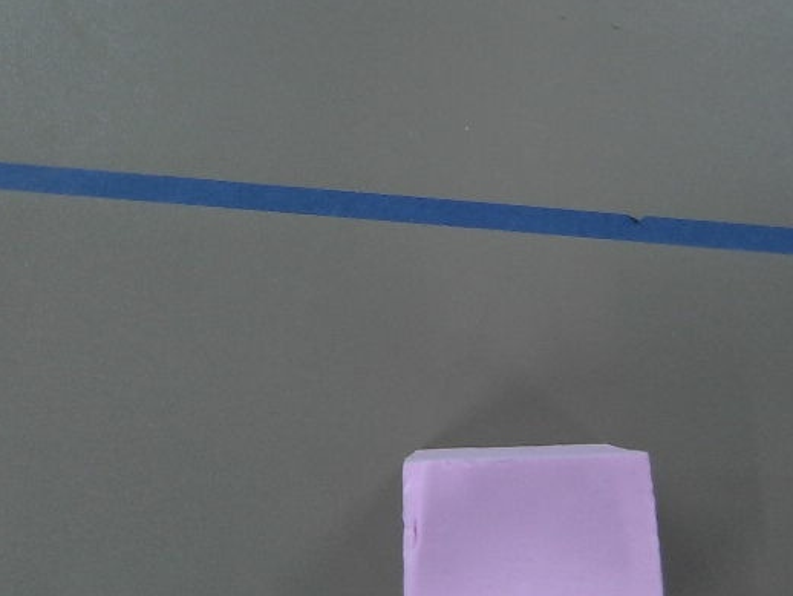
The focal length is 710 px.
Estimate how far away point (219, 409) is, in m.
0.24
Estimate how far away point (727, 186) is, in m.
0.26
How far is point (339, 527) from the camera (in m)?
0.23
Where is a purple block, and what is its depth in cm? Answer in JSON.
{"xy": [509, 521], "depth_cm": 17.3}
